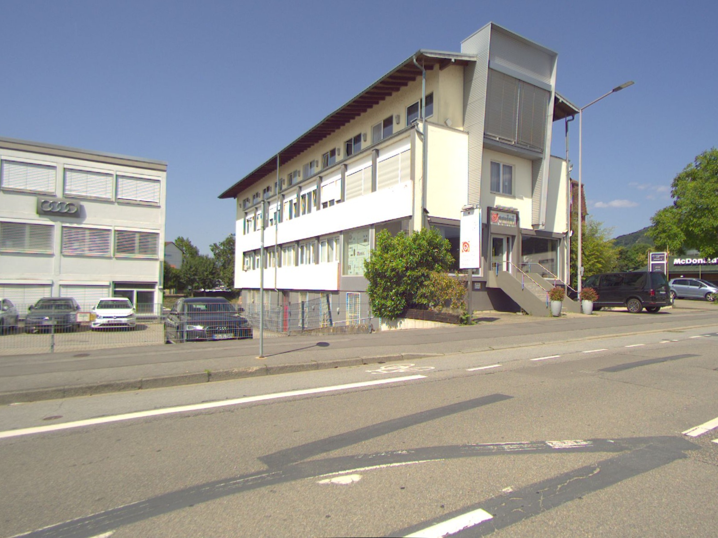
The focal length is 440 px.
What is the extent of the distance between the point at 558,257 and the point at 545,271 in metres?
1.01

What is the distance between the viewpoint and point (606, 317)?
55.7 feet

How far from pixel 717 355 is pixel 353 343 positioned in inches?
299

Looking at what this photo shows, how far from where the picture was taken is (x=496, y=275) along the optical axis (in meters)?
21.1

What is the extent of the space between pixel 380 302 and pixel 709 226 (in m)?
26.8

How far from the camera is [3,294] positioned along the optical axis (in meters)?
23.1

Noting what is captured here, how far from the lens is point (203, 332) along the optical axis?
11.1m

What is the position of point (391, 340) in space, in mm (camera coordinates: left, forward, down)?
(-821, 11103, 1741)

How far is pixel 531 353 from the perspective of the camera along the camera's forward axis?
9248 millimetres

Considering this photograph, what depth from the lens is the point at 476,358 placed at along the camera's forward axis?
8.93 metres

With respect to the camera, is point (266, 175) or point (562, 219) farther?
point (266, 175)

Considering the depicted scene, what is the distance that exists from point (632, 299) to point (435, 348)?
15444mm

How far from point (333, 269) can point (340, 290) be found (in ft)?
4.52

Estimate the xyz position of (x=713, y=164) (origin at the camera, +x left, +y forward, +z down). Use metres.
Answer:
(-25.28, 30.59, -7.15)

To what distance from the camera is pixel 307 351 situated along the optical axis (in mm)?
9372

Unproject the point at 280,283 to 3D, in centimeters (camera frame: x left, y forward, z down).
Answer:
(587, 3341, 101)

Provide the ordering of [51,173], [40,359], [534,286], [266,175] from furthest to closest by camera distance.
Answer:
[266,175]
[51,173]
[534,286]
[40,359]

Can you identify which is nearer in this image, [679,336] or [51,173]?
[679,336]

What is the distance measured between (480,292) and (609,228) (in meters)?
11.4

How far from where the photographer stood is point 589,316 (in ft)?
56.2

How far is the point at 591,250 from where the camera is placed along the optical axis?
86.6 ft

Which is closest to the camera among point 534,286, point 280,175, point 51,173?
point 534,286

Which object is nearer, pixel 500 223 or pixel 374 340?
pixel 374 340
